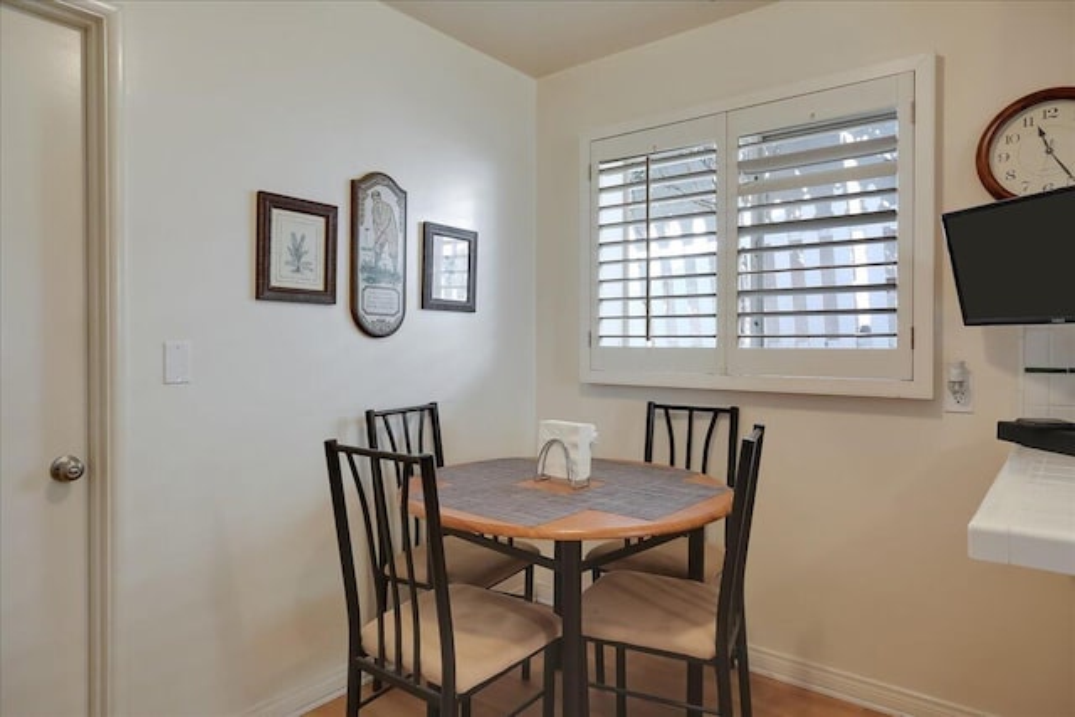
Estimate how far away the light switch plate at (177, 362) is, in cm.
190.3
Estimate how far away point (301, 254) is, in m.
2.193
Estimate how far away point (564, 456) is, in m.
2.053
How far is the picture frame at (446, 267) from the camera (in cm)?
277.5
